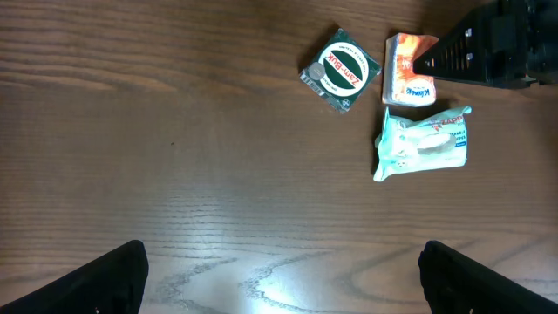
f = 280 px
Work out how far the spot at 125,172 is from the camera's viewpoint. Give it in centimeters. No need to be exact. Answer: 29
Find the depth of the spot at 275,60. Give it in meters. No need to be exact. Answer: 0.31
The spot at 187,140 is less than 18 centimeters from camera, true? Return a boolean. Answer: false
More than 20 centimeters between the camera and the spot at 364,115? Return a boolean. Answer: true
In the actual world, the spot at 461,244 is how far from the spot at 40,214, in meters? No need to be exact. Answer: 0.48
